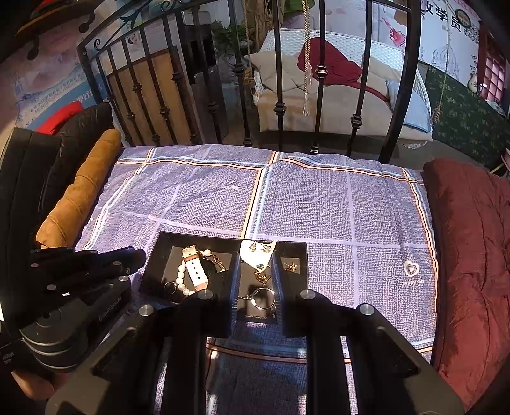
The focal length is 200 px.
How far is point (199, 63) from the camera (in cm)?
83.4
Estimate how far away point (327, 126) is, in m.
0.917
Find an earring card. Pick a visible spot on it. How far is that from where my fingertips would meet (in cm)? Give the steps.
Where the fingertips would meet: at (255, 260), depth ≈ 12.9 cm
Earring card: at (257, 252), depth ≈ 13.3 cm
Forward = object depth − fingertip depth = 13.3 − 12.9 = 0.4 cm
Right of the fingertips ≈ 0.1 cm
Down from the fingertips ≈ -0.5 cm
Straight-line distance = √(forward² + right² + down²) = √(0.4² + 0.1² + (-0.5)²) = 0.6 cm
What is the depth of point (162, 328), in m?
0.065
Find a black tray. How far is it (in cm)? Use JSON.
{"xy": [153, 265], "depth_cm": 22.9}
